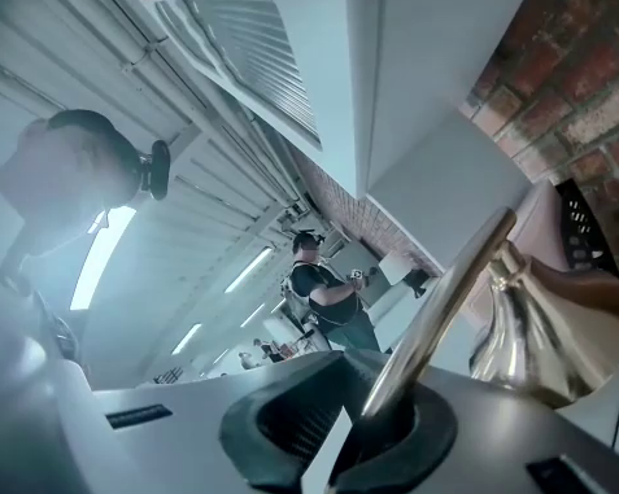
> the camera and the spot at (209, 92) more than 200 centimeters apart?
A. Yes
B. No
B.
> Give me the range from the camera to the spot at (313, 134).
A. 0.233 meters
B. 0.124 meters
A.
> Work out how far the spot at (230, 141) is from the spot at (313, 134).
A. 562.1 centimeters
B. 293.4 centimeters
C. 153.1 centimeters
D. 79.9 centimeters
C.
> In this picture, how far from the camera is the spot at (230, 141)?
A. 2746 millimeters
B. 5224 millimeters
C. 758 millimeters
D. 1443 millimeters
D.
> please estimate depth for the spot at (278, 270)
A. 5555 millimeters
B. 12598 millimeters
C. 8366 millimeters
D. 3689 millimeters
D.
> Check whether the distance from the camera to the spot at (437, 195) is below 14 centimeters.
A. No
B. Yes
A.
